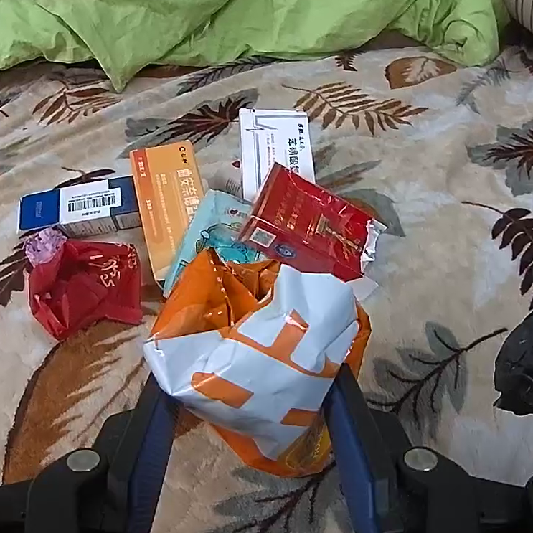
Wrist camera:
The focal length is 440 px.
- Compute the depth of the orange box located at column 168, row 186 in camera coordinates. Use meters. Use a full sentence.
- The camera is separated from the orange box located at column 168, row 186 by 0.294 meters.
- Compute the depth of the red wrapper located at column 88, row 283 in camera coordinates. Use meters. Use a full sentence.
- The camera is separated from the red wrapper located at column 88, row 283 by 0.253 meters.
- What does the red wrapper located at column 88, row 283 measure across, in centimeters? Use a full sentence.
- To fit around the red wrapper located at column 88, row 283, the fingers should spread 5.1 centimeters.
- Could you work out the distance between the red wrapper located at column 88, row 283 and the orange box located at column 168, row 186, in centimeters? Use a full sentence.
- The 3D distance between the red wrapper located at column 88, row 283 and the orange box located at column 168, row 186 comes to 8.7 centimeters.
